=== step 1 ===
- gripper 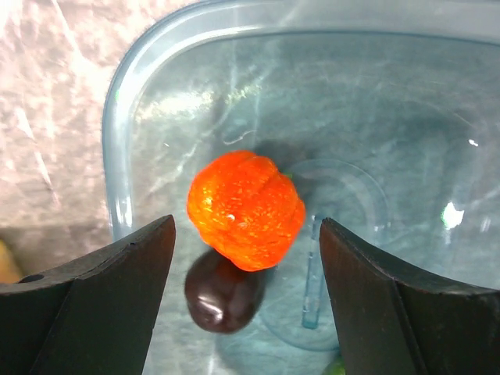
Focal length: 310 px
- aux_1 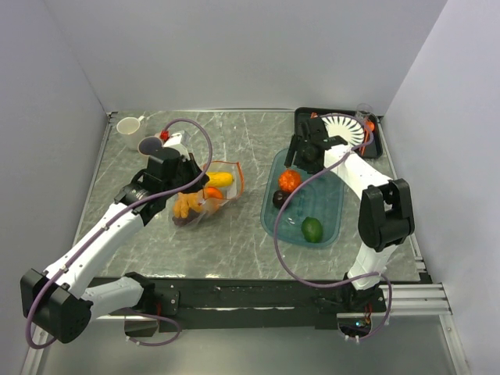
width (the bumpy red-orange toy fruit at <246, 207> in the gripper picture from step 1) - 71 mm
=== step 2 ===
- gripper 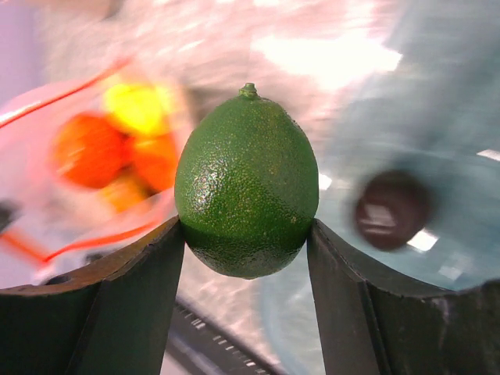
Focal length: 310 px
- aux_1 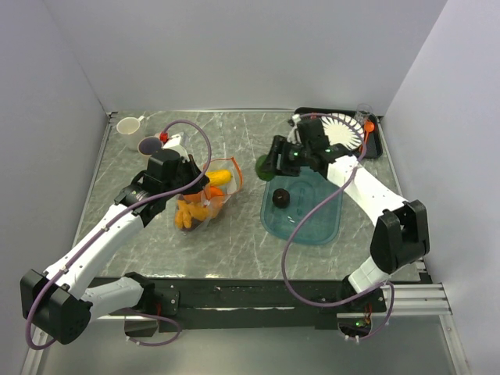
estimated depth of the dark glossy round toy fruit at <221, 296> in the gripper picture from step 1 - 216 mm
